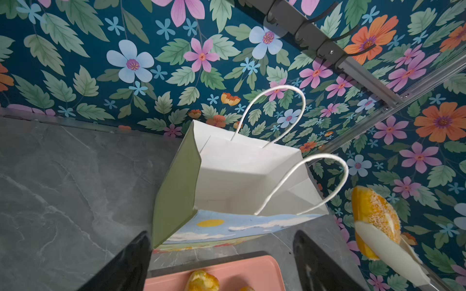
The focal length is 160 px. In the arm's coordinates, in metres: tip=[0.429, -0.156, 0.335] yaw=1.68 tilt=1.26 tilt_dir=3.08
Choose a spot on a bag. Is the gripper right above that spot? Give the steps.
Bag: at (217, 162)
Going straight down, the gripper lands at: (139, 289)
Error right in the image ≈ 0.052 m
Error up in the image ≈ 0.153 m
Image right, in the arm's axes = (cos(yaw), sin(yaw)) = (cos(1.68), sin(1.68)) = (-0.109, 0.994)
Image up, in the arm's axes = (-sin(yaw), cos(yaw)) = (-0.994, -0.109)
Move = error right * image right + error up * image up = 0.052 * (-0.109, 0.994) + 0.153 * (-0.994, -0.109) = (-0.158, 0.035) m
Target = tip + move = (0.429, -0.156) + (-0.158, 0.035) = (0.271, -0.121) m
Distance to move = sqrt((-0.158)^2 + 0.035^2) = 0.162 m
Lined up (within 0.02 m)? 0.162 >= 0.02, so no
